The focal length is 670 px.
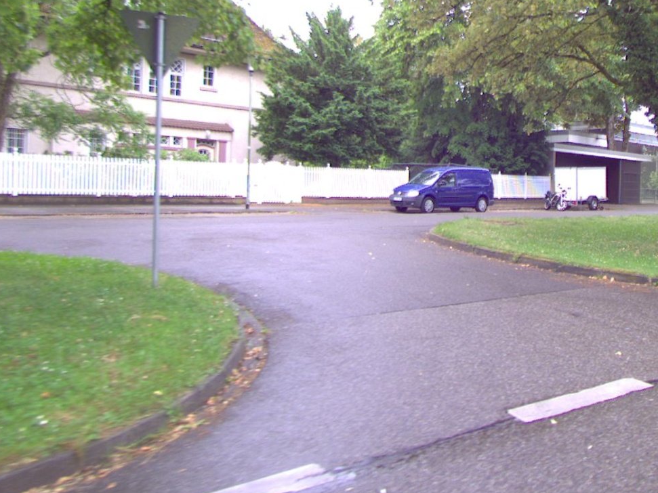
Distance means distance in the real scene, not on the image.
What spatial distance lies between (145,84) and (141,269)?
2421cm

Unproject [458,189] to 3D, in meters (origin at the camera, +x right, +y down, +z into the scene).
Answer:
(5.10, -2.15, 26.08)

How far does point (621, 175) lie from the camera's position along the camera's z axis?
1636 inches

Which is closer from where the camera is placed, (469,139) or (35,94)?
(35,94)

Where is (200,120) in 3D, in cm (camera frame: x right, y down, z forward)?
(-599, -580, 3290)

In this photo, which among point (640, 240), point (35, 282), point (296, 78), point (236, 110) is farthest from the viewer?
point (236, 110)

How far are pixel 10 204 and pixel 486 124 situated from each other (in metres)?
22.5

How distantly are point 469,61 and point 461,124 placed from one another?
18.6 m

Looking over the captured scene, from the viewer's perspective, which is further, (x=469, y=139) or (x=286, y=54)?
(x=469, y=139)

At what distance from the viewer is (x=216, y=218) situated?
18268 millimetres

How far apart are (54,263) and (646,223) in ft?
53.0

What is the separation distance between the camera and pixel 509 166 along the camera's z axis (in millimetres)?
35142

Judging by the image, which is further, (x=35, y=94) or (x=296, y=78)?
(x=296, y=78)

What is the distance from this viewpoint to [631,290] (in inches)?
363

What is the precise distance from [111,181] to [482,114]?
65.6 ft

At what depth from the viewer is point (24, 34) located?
1083 cm

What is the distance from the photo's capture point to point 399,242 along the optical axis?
1379 centimetres

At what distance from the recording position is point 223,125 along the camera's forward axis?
3342 centimetres

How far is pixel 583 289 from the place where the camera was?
9195 millimetres

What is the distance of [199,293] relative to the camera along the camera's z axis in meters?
7.62

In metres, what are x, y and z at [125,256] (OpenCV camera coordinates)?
(-3.15, 0.13, 11.27)

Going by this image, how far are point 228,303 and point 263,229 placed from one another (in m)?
8.08

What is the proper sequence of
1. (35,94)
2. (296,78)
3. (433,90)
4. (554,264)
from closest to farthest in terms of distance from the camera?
1. (554,264)
2. (35,94)
3. (296,78)
4. (433,90)
